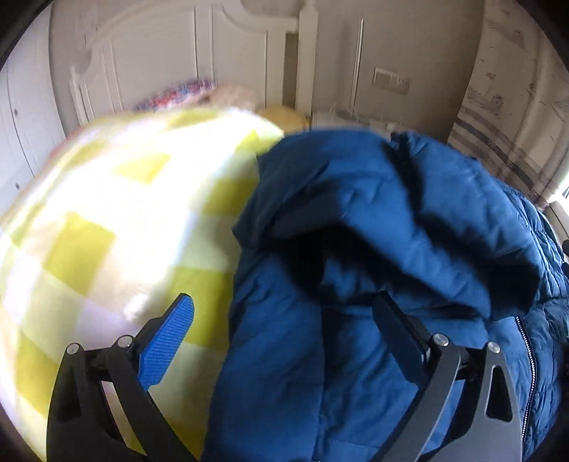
Of the point at (x=345, y=121) and the point at (x=138, y=207), which one is farther from the camera? Reply in plain English. In this photo, of the point at (x=138, y=207) and the point at (x=345, y=121), the more distant one is the point at (x=345, y=121).
Of the point at (x=409, y=261) and the point at (x=105, y=153), which one is farther from the camera? Reply in plain English. In this photo, of the point at (x=105, y=153) and the point at (x=409, y=261), the more distant one is the point at (x=105, y=153).
Of the point at (x=134, y=196) and the point at (x=418, y=105), which one is farther from the camera? Reply in plain English. In this photo, of the point at (x=418, y=105) and the point at (x=134, y=196), the more distant one is the point at (x=418, y=105).
